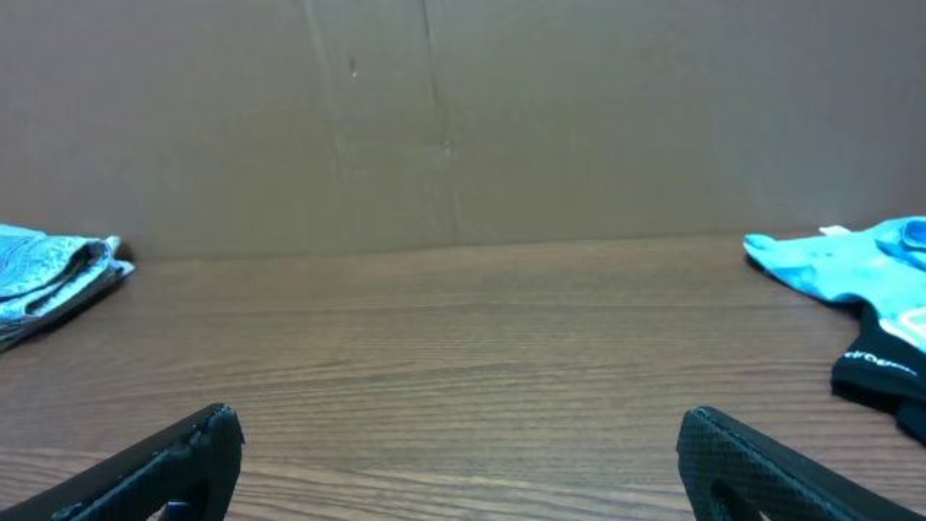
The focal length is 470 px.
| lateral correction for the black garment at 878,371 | right |
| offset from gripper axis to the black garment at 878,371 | right: 11.3 inches, down: 5.2 inches |
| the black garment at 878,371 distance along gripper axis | 7.4 inches |
